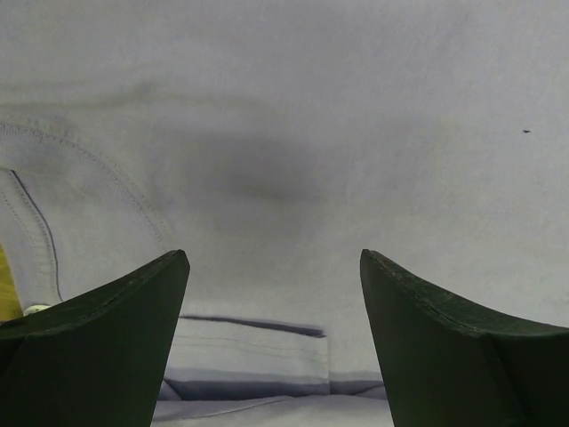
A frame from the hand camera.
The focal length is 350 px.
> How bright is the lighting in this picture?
Rather dim
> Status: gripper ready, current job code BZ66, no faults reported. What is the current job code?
BZ66
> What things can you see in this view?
Greyish stitched fabric, two dark gripper fingers, something yellow at the left edge
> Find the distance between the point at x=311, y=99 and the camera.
Looks like 16.1 cm.
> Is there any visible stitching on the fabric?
Yes, along the seams.
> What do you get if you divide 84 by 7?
Dividing 84 by 7 gives 12.
